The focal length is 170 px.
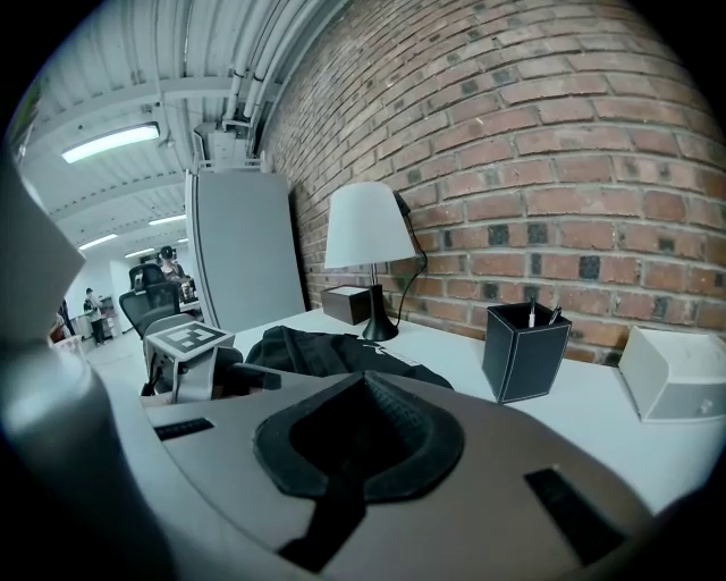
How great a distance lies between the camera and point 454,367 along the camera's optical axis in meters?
0.28

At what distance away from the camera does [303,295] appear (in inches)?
46.95

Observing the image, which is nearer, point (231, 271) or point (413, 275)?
point (413, 275)

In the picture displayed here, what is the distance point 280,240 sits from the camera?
893mm

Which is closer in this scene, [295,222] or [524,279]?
[524,279]

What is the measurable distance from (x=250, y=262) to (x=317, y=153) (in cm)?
64.9

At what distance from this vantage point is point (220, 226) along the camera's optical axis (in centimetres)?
66.9

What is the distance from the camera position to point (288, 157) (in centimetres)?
95.2

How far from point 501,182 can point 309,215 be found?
0.87m

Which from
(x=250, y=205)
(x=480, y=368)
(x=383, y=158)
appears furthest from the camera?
(x=250, y=205)

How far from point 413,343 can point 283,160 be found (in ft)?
4.87

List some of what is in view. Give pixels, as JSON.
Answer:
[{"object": "backpack", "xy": [328, 351]}]

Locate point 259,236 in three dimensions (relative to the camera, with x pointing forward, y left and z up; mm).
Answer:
(811, 569, 284)

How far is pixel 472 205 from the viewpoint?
0.31m

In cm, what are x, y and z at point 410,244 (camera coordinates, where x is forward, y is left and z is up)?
(35.2, -9.6, 9.6)

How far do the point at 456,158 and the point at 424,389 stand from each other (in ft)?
1.45

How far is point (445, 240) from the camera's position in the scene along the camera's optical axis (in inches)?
14.80

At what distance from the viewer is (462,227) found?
0.34 meters
